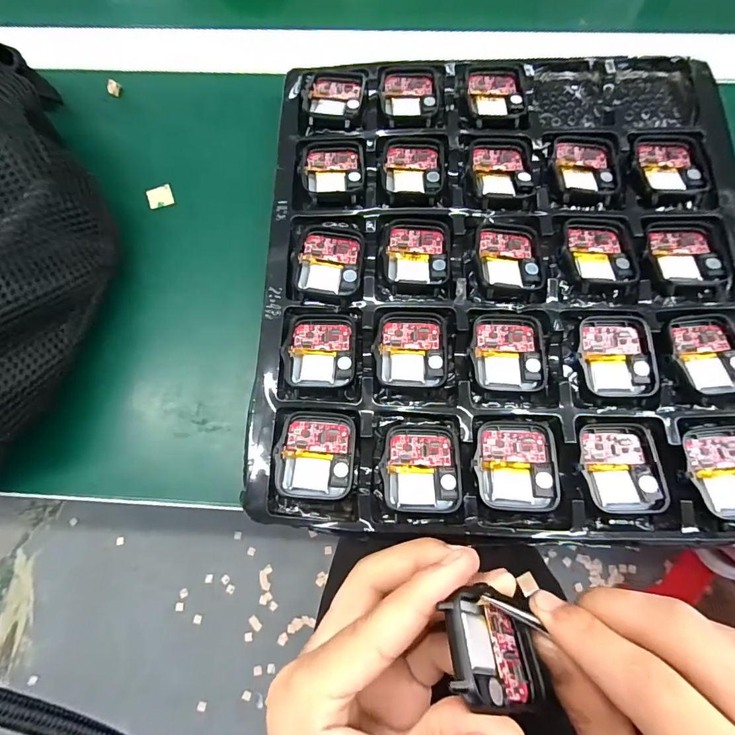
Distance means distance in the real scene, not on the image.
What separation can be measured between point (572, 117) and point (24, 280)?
0.32 meters

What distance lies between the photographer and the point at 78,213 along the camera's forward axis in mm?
227

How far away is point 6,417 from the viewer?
20.2cm

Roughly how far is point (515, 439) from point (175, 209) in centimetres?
25.7

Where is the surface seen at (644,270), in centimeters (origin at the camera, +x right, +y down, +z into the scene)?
(15.0, -5.3, 22.1)

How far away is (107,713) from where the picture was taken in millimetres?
791

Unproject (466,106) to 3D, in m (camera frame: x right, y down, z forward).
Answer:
(0.062, -0.163, 0.255)

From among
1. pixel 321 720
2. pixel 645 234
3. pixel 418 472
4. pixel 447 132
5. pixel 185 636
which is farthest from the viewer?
pixel 185 636

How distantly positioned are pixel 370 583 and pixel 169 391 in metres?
0.16

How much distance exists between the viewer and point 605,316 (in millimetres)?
215

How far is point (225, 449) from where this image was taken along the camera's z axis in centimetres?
23.2

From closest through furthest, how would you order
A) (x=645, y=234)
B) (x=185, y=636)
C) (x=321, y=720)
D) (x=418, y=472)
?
(x=321, y=720)
(x=418, y=472)
(x=645, y=234)
(x=185, y=636)

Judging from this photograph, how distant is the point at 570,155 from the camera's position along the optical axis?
241mm

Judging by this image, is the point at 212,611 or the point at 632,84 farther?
the point at 212,611

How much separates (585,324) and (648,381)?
4.1 cm

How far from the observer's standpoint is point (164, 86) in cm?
30.0

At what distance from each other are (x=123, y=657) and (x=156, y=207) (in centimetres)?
94.9

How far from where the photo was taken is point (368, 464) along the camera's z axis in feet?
0.69

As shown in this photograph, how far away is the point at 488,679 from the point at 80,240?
0.924ft

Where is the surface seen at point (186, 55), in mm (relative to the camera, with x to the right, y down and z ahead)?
(-194, -334, 436)

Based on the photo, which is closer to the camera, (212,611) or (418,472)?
(418,472)

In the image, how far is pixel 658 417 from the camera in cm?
20.2

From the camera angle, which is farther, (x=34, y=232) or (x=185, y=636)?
(x=185, y=636)
